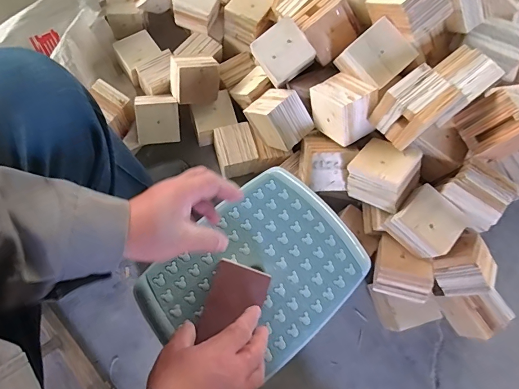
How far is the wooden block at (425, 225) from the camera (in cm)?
66.4
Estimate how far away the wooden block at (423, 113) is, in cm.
64.6
